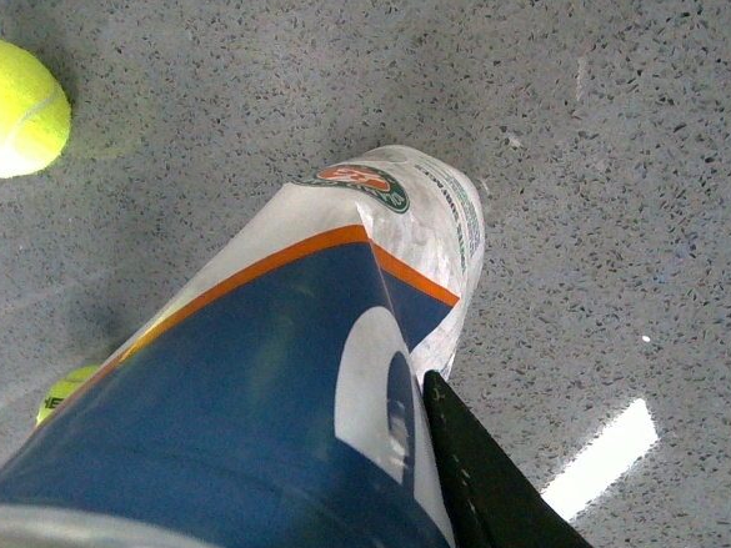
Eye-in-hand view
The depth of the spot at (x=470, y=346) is 250 millimetres.
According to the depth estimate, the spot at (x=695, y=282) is 209 millimetres from the camera.
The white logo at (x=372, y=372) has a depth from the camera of 76 millimetres.
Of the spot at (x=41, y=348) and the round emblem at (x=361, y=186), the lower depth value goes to the round emblem at (x=361, y=186).
